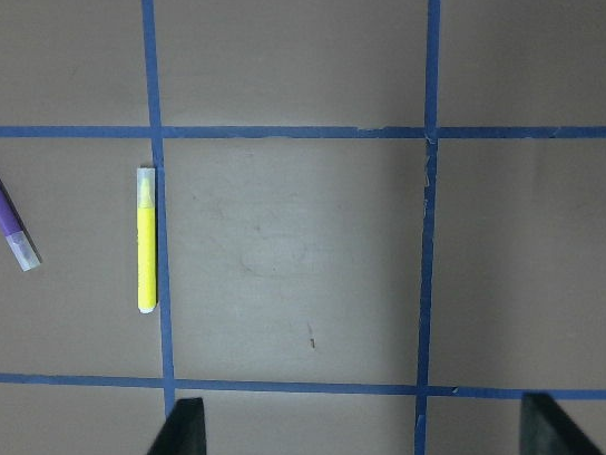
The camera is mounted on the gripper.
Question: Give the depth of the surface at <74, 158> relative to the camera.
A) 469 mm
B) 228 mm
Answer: A

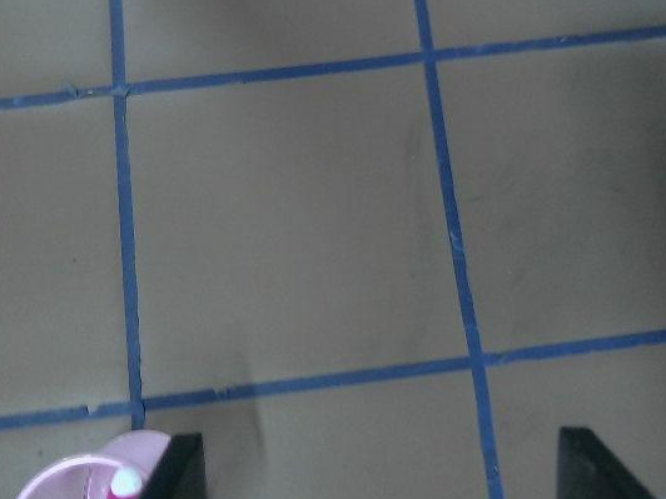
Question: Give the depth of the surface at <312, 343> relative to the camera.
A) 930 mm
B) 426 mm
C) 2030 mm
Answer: B

